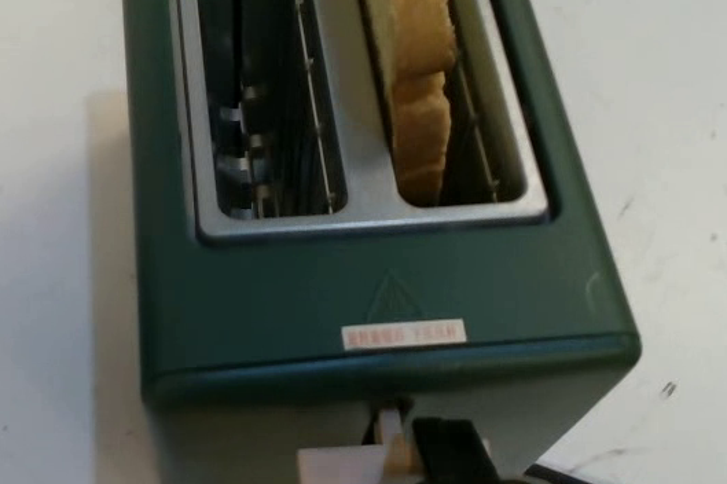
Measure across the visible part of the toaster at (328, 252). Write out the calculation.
Real size ≈ 12.2 cm
Edges: (137, 261), (605, 240)
Size in pixels = √((605 − 137)² + (261 − 240)²) = 468 px
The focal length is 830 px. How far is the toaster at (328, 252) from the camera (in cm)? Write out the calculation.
Depth = focal length × real size ÷ size in pixels = 830 × 12.2 ÷ 468 = 21.6 cm
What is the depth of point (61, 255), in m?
0.386
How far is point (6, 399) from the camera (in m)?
0.354
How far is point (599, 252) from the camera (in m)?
0.216
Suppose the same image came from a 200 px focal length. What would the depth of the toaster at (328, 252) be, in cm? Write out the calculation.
Depth = focal length × real size ÷ size in pixels = 200 × 12.2 ÷ 468 = 5.2 cm
